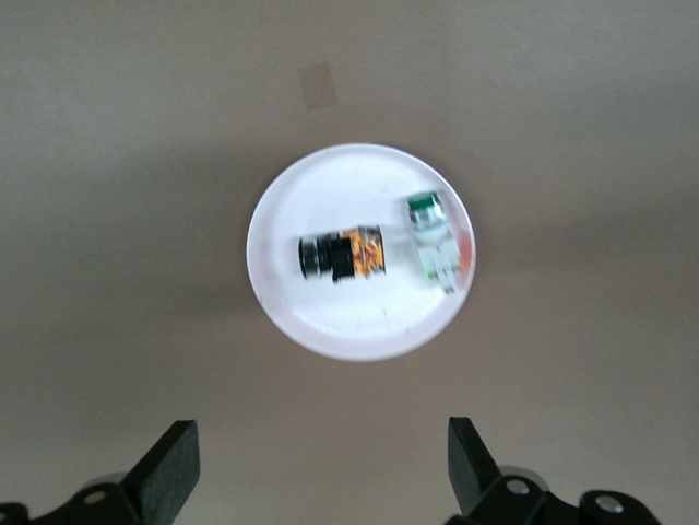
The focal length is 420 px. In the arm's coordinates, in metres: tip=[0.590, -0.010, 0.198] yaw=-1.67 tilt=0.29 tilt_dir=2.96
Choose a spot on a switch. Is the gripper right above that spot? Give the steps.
Switch: pixel (342, 254)
Going straight down, the gripper lands at: (344, 261)
Error right in the picture ≈ -0.003 m
Error up in the picture ≈ 0.006 m
Picture right, in the arm's axes = (cos(yaw), sin(yaw)) = (cos(-1.67), sin(-1.67)) = (-0.099, -0.995)
Picture up, in the arm's axes = (-sin(yaw), cos(yaw)) = (0.995, -0.099)
Move = error right · picture right + error up · picture up = -0.003 · (-0.099, -0.995) + 0.006 · (0.995, -0.099) = (0.006, 0.002) m
New position = tip + move = (0.590, -0.010) + (0.006, 0.002) = (0.596, -0.008) m
Length of the move = √(0.006² + 0.002²) = 0.006 m
Lined up (within 0.02 m)? 0.006 < 0.02, so yes
